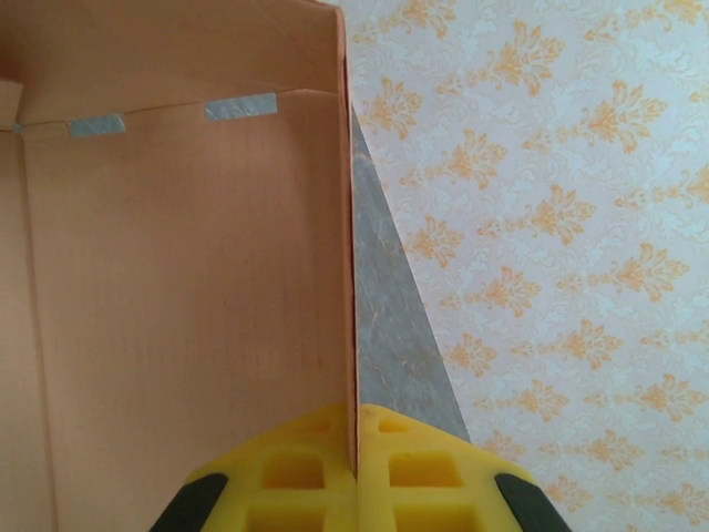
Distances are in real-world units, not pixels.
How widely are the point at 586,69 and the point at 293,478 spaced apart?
391 mm

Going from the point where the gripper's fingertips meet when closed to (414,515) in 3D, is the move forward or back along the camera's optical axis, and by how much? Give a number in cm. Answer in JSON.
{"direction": "back", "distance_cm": 3.4}

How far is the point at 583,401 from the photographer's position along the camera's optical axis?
1.551 ft

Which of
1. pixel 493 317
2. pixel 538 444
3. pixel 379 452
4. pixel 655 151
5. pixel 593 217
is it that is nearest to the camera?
pixel 379 452

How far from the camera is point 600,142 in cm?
36.7

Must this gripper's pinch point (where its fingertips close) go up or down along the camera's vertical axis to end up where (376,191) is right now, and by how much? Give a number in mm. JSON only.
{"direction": "up", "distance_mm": 107}

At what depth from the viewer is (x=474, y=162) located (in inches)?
16.29

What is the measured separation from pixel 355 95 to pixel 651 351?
0.39 metres

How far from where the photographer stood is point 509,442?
53.4 cm

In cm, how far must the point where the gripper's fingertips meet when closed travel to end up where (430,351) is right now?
40.9

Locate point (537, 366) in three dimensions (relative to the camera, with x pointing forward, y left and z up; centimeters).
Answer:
(47.7, -19.8, -11.5)

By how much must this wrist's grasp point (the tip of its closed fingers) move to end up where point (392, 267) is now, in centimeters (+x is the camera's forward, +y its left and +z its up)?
(34.5, -3.4, 3.0)

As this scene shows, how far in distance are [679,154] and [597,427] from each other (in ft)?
0.99

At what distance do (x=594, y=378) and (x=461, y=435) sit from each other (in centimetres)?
16.8

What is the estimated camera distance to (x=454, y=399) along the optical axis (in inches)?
20.86

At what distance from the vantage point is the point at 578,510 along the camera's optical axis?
53.5 cm

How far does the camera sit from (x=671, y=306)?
39.7cm

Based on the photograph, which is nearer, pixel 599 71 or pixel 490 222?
pixel 599 71

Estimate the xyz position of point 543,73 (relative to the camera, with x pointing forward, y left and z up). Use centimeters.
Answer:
(36.2, -15.5, 15.9)

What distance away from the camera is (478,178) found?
1.374ft

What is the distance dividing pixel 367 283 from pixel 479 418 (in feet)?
0.89

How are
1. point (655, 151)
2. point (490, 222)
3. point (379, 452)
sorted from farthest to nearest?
point (490, 222), point (655, 151), point (379, 452)

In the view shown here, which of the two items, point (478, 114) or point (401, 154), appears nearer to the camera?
point (478, 114)

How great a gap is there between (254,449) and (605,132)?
0.39 m

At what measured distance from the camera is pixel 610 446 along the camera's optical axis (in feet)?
1.58

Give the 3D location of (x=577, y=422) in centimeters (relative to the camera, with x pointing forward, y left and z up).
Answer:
(48.6, -24.8, -18.2)

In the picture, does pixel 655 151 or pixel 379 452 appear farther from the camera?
pixel 655 151
